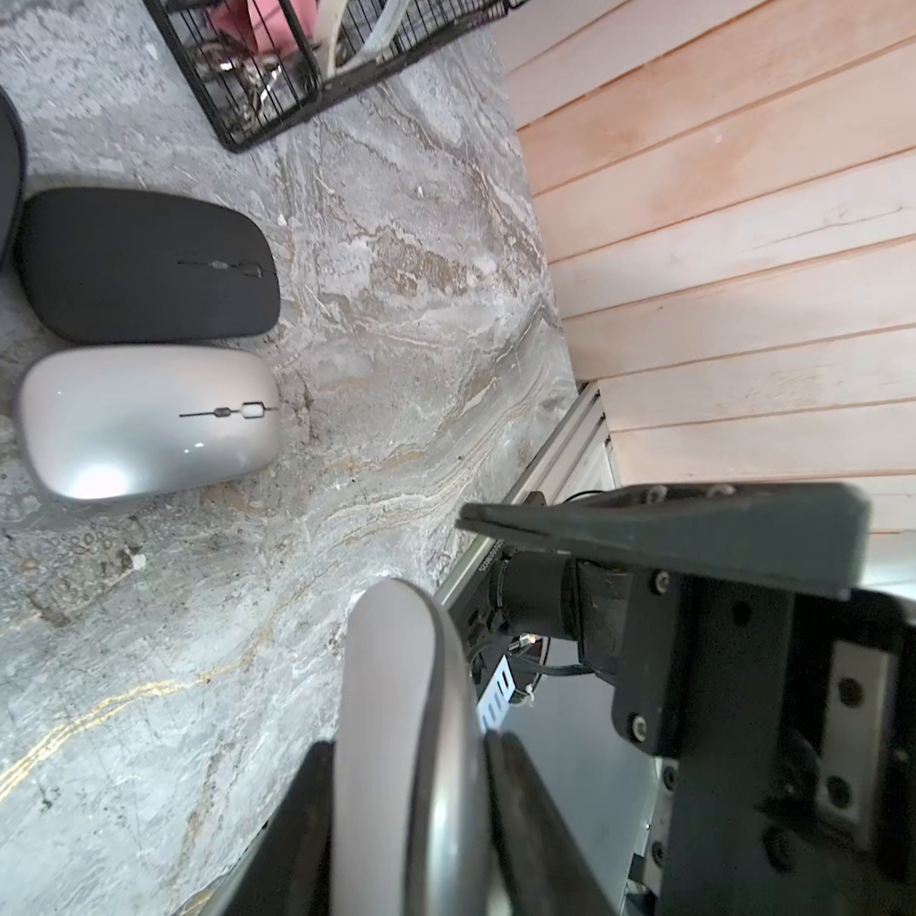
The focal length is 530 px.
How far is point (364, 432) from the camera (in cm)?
33.3
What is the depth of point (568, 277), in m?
0.591
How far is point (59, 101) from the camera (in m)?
0.210
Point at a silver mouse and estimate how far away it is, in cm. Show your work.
Position in the image: (140, 417)
Endpoints: (20, 432), (278, 402)
Span in the image = sqrt((278 - 20)^2 + (432 - 402)^2) = 260 px
Actual span: about 10.3 cm
Distance from the camera = focal length * actual span / span in the image = 530 * 10.3 / 260 = 21.0 cm
